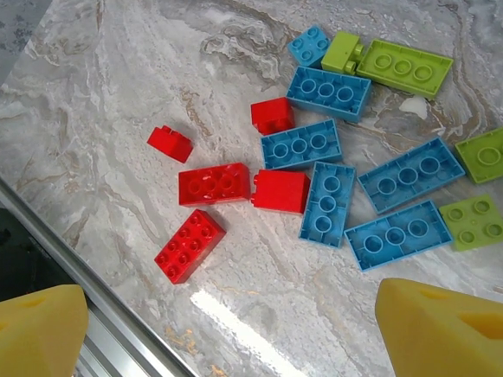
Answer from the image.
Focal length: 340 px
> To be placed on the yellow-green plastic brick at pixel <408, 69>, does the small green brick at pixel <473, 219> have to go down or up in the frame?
Up.
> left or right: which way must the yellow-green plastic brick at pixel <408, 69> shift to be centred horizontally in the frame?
Left.
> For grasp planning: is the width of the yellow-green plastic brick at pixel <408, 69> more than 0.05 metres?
No.
